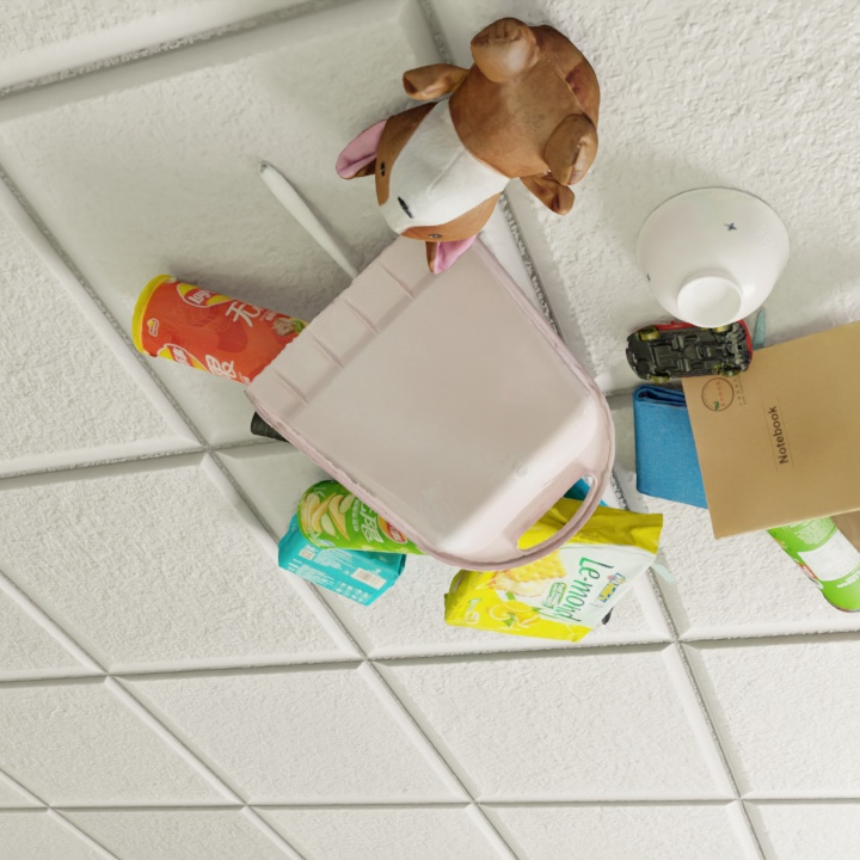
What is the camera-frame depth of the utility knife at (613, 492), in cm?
110.1
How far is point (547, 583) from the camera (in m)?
1.041
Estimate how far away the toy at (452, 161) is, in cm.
76.1
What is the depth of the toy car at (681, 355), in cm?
91.2
